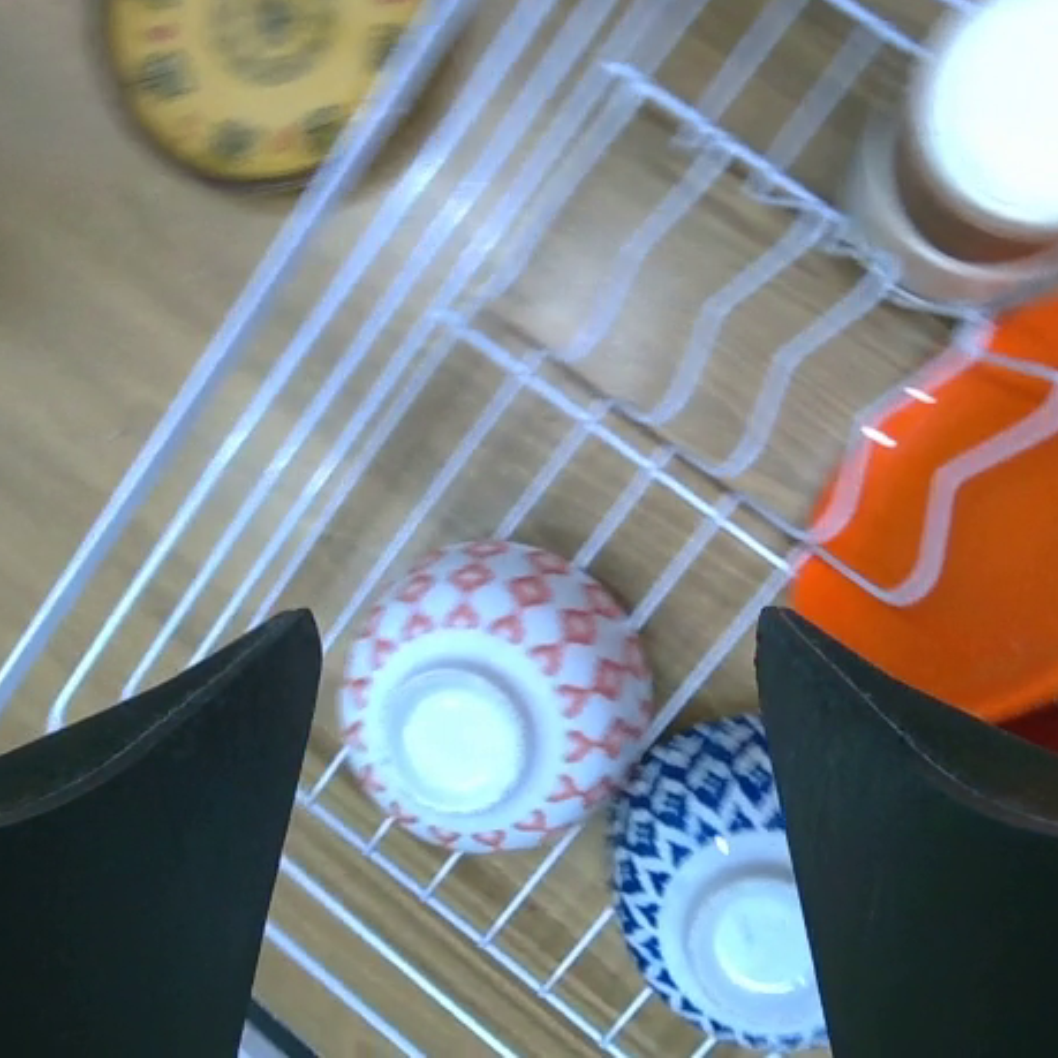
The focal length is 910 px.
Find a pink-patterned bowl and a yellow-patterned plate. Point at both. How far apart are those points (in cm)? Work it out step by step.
Pink-patterned bowl: pixel (496, 694), depth ≈ 28.7 cm
Yellow-patterned plate: pixel (245, 54), depth ≈ 37.0 cm
Gap in the image plane ≈ 27.0 cm
Depth gap = 37.0 - 28.7 = 8.3 cm
Straight-line distance = √(gap in the image plane² + depth gap²) = √(27.0² + 8.3²) = 28.2 cm
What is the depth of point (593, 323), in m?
0.355
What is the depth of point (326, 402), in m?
0.373
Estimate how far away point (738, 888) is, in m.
0.279
